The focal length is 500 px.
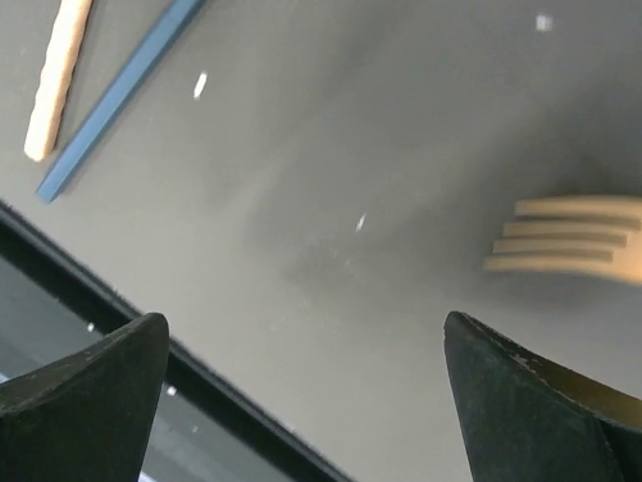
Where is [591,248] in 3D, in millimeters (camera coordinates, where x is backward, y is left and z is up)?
(-133, -72, -2)

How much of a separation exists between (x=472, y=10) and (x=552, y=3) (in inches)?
0.63

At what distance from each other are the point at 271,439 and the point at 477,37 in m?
0.231

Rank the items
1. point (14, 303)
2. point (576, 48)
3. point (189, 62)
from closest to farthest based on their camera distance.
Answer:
point (576, 48)
point (189, 62)
point (14, 303)

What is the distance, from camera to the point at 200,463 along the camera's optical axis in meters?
0.300

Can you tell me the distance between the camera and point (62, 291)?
0.244m

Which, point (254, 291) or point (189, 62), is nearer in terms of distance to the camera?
point (189, 62)

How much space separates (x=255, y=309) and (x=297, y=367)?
34 mm

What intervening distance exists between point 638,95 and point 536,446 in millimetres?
77

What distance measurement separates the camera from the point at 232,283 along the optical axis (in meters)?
0.195

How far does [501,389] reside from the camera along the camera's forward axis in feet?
0.346

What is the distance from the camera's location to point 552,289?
0.146 metres

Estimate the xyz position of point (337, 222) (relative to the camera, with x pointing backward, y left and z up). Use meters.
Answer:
(-0.158, -0.005, 0.006)

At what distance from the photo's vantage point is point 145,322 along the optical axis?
130 millimetres

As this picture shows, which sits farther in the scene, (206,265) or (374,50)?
(206,265)

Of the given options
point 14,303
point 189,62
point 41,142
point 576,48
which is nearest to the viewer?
point 576,48

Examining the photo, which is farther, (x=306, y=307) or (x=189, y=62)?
(x=306, y=307)

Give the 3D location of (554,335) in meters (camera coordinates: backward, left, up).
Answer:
(-0.156, -0.073, -0.030)

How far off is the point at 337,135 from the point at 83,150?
9.2cm

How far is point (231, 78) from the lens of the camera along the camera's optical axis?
140mm

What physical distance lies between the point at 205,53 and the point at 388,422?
163 mm

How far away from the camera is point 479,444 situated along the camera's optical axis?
11.7 cm

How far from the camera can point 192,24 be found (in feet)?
0.439
